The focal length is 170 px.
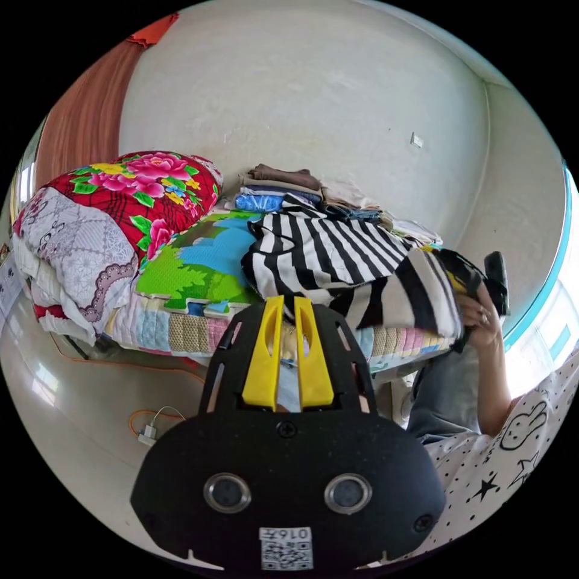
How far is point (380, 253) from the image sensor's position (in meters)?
0.53

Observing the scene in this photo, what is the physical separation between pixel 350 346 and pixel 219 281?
0.30 metres

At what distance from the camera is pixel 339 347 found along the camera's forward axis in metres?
0.08

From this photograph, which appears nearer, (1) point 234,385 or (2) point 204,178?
(1) point 234,385

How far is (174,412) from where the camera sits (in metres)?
0.55

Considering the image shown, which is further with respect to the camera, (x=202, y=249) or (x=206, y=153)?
(x=206, y=153)

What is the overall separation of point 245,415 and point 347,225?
2.697 ft

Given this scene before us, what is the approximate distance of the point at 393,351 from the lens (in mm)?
326

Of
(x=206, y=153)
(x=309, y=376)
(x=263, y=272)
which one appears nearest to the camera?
(x=309, y=376)

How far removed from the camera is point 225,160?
32.35 inches

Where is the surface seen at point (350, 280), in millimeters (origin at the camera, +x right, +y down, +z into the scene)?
(130, -30, 370)

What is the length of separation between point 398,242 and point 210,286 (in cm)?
73.1

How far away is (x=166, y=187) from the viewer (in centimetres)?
42.1

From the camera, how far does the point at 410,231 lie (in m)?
0.79

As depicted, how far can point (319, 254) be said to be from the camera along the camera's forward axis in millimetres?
453

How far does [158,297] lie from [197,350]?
0.13m

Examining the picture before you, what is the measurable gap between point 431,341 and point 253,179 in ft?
2.98

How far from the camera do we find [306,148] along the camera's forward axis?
816 millimetres

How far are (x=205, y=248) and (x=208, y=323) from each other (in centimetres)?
23.2

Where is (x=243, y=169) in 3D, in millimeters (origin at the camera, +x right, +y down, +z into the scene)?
(-307, -785, 879)

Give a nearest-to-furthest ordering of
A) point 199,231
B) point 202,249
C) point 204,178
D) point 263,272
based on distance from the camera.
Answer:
point 263,272 < point 202,249 < point 199,231 < point 204,178

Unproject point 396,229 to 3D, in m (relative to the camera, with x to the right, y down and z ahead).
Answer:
(0.566, -0.350, 0.785)

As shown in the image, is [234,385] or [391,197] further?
[391,197]
